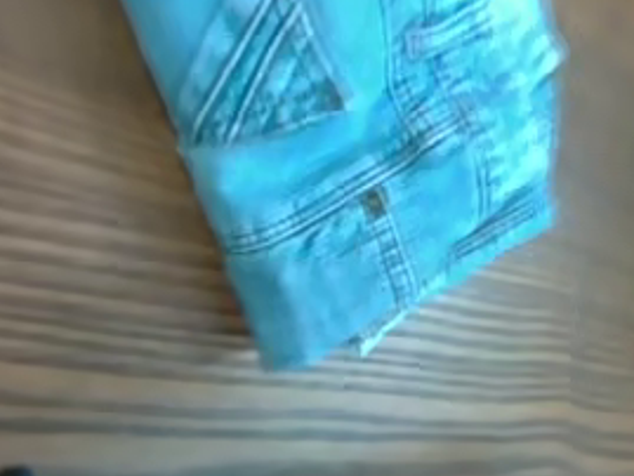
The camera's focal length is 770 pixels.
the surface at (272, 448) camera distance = 34.2 cm
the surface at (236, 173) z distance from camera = 27.4 cm
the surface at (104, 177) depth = 28.7 cm
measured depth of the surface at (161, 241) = 30.3 cm
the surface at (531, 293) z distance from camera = 43.8 cm
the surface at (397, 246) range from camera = 30.1 cm
